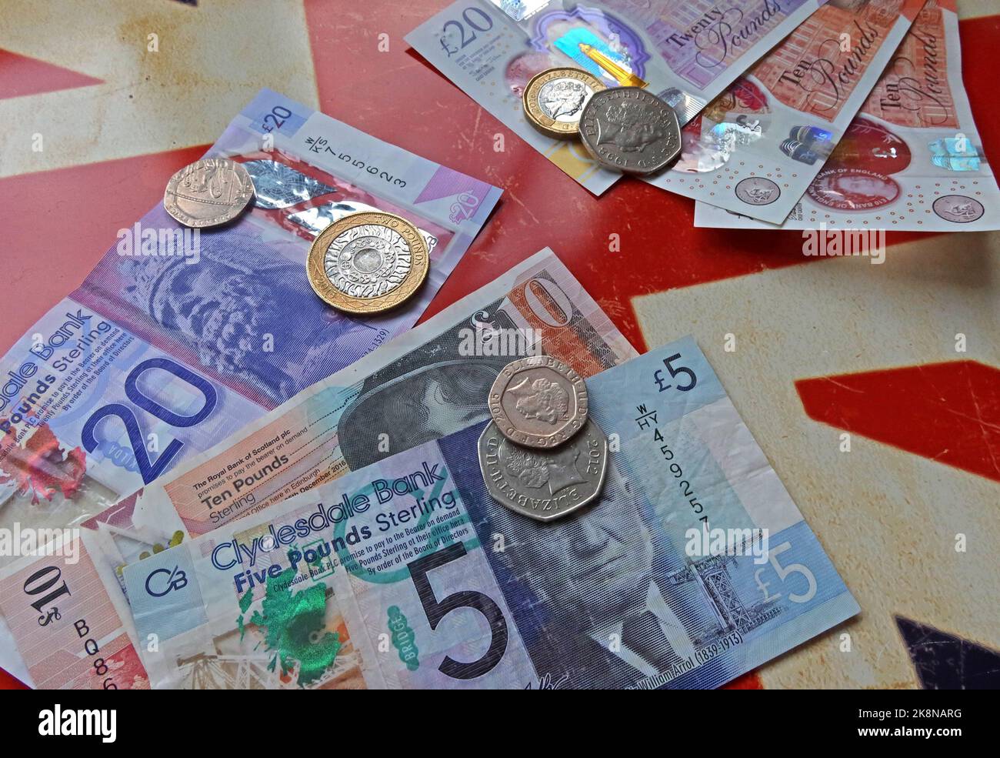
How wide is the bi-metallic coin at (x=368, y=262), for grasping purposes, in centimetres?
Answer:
2.8 cm
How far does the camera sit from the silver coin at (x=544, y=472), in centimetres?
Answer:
Its depth is about 25.7 cm.
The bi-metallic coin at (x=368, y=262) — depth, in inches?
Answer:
About 11.1 in from the camera.
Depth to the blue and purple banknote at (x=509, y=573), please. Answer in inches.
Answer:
The depth is 9.8 in.
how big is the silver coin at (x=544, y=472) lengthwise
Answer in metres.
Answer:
Around 0.025 m, longest side.
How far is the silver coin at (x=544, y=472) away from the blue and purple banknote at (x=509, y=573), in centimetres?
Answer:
The distance is about 2.2 cm.
